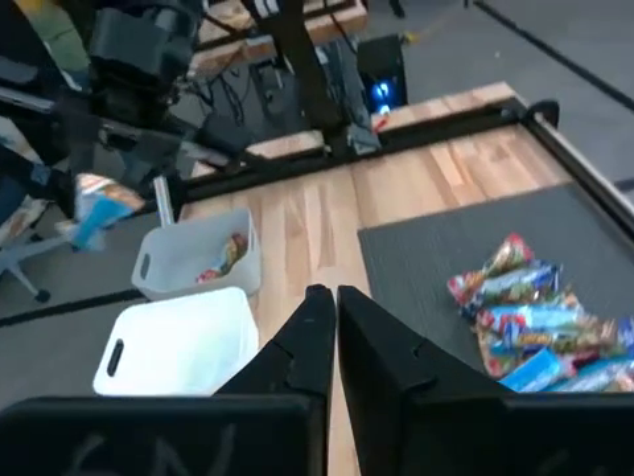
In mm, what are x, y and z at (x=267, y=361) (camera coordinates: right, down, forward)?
(-8, 19, 67)

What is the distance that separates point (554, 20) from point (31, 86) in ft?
12.826

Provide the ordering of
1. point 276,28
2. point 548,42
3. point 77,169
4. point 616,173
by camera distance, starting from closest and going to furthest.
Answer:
1. point 77,169
2. point 276,28
3. point 616,173
4. point 548,42

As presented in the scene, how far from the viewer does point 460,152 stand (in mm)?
846

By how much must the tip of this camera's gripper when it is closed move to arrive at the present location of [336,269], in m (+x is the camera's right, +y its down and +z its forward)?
(0.024, 0.032, 0.587)

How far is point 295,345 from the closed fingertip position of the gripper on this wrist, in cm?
3.8

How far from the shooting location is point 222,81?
5.964ft

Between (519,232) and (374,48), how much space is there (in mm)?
1915

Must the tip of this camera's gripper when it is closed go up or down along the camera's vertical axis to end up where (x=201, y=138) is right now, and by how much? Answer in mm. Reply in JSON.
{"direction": "up", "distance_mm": 95}

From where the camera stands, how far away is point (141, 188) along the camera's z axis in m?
0.320

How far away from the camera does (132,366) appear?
23.26 inches

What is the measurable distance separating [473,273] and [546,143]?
358mm

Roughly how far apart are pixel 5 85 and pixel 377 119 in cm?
82.5

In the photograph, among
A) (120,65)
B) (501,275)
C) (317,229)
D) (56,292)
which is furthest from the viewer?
(56,292)

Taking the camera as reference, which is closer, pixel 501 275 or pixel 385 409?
pixel 385 409

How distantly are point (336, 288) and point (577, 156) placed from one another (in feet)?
1.539

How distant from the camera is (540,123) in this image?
32.76 inches

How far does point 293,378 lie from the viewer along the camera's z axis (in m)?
0.062

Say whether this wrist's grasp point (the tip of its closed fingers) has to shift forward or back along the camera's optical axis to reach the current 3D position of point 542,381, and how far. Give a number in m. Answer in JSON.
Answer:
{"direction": "forward", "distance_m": 0.348}

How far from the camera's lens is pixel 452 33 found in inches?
141.19

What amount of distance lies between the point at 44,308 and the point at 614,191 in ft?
7.732

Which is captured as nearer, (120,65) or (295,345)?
(295,345)

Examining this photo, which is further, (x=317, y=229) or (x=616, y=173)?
(x=616, y=173)

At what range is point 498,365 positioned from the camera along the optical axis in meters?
0.496

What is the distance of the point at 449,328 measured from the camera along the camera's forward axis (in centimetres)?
56.7

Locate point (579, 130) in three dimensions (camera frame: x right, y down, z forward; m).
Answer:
(1.323, -0.544, 2.213)

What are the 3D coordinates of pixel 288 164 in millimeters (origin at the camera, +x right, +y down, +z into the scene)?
(-61, -156, 917)
